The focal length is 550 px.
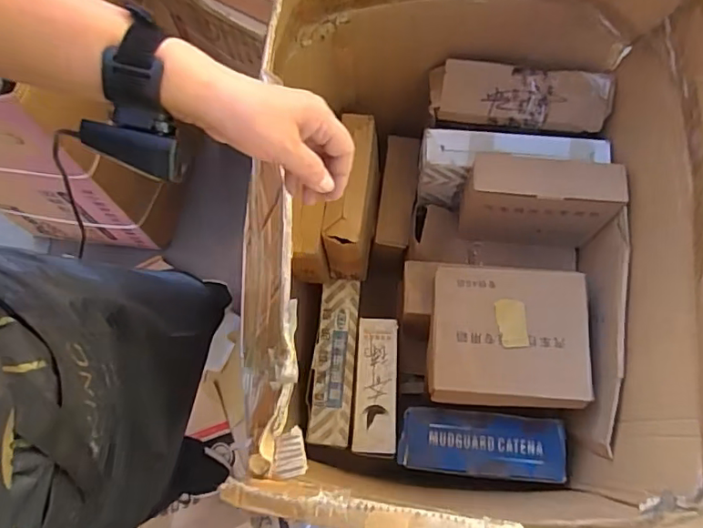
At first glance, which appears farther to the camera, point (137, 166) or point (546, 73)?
point (546, 73)

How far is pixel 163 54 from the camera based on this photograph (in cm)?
34.3

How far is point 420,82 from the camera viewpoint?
1.056 meters

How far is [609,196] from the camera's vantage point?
91.0cm

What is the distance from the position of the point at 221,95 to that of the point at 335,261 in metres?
0.725

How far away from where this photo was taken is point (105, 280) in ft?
2.029

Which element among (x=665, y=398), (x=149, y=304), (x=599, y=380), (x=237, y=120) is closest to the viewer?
(x=237, y=120)

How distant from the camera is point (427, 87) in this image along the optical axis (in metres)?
1.066

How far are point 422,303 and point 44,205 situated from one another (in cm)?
81.8

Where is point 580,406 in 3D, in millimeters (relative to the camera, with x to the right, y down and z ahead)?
(373, 232, 891)

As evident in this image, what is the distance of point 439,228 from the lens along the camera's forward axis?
1.104 meters

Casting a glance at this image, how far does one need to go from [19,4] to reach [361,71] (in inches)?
30.39

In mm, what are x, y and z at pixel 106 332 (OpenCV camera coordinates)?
(-263, 74, 589)

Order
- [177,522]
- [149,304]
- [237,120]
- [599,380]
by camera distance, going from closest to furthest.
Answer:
[237,120], [149,304], [599,380], [177,522]

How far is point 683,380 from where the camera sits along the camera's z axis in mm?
805

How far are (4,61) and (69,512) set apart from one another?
34.6 centimetres

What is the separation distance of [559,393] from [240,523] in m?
0.645

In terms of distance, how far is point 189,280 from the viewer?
2.580 feet

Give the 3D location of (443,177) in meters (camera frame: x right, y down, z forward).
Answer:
(0.175, -0.165, 1.046)

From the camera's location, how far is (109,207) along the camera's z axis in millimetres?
1117

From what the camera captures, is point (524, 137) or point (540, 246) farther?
point (540, 246)

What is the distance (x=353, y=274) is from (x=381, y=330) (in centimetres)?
12.4

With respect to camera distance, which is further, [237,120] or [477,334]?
[477,334]
